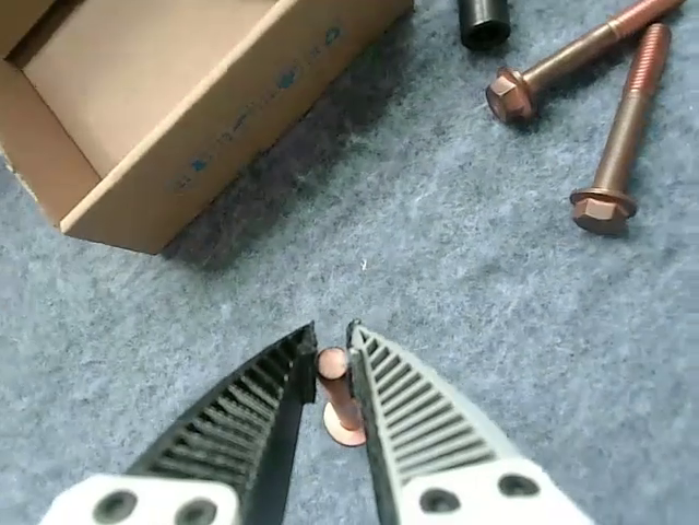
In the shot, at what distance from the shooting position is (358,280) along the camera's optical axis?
0.629ft

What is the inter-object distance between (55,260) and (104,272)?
1.12 inches

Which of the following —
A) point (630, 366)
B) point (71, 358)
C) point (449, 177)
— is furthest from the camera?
point (71, 358)

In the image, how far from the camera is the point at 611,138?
0.554ft

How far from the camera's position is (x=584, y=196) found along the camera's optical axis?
0.164 meters

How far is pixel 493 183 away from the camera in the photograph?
18.3cm

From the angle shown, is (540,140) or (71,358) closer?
(540,140)

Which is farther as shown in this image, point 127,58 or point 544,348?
point 127,58

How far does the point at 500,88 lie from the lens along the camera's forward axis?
0.567ft

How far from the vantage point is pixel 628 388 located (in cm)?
16.4

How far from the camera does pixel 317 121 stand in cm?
20.4

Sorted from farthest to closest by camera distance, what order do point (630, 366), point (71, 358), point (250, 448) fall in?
point (71, 358) > point (630, 366) > point (250, 448)

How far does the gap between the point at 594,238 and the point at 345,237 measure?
3.54 inches

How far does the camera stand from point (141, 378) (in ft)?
0.693

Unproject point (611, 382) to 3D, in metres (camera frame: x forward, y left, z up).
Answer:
(0.165, -0.088, -0.040)

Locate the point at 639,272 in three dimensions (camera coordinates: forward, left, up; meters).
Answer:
(0.167, -0.098, -0.004)

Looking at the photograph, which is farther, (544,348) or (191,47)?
(191,47)

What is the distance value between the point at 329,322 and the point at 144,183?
83mm

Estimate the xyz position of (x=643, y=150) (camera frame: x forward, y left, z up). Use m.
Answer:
(0.172, -0.103, 0.039)

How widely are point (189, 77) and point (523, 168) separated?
0.149 metres

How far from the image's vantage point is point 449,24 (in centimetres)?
19.5

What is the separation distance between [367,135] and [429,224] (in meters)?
0.045

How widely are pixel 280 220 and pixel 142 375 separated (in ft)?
0.293
